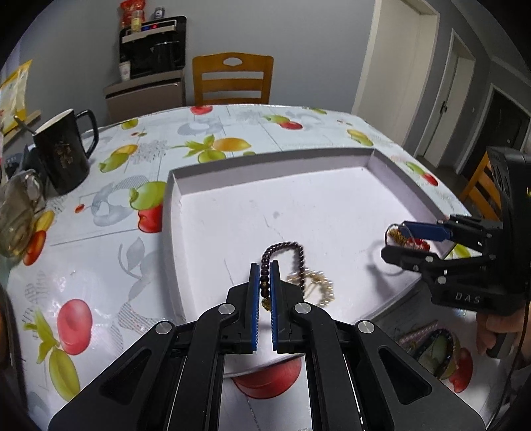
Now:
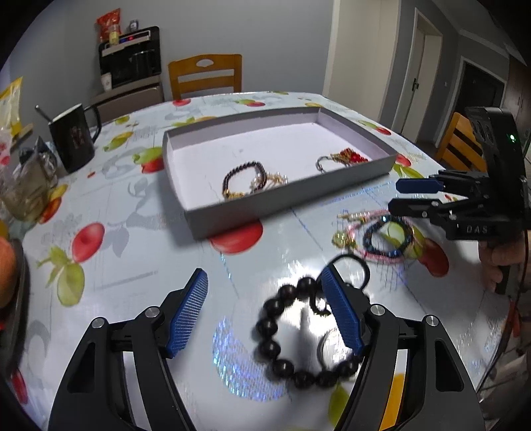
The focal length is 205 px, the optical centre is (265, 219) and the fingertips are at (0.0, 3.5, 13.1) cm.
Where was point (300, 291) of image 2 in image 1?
out of view
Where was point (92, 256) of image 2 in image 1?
[81, 352]
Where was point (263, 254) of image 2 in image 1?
[297, 400]
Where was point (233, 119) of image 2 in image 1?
[267, 160]
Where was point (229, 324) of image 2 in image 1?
out of view
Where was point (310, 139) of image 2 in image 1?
[361, 198]
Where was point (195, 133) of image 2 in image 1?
[213, 175]
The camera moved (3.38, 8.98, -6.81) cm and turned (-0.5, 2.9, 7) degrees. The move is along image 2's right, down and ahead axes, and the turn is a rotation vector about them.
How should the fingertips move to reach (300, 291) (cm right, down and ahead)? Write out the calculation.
In image 1: out of view, so can't triangulate
Estimated depth ~ 13.7 cm
Right of the camera ~ 2.4 cm
Down from the camera ~ 5.1 cm
Offset = (right, down, depth) - fingertips = (2.4, 5.1, 13.7) - (0.0, 3.5, 13.1) = (2.4, 1.6, 0.6) cm
Between the fingers? maybe
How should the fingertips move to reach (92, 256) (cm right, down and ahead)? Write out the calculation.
In image 1: (81, 352)
Lens distortion: too large to triangulate
Estimated depth ~ 14.8 cm
Right of the camera ~ -17.4 cm
Down from the camera ~ 3.7 cm
Offset = (right, down, depth) - fingertips = (-17.4, 3.7, 14.8) - (0.0, 3.5, 13.1) = (-17.4, 0.2, 1.7) cm
Between the fingers? no
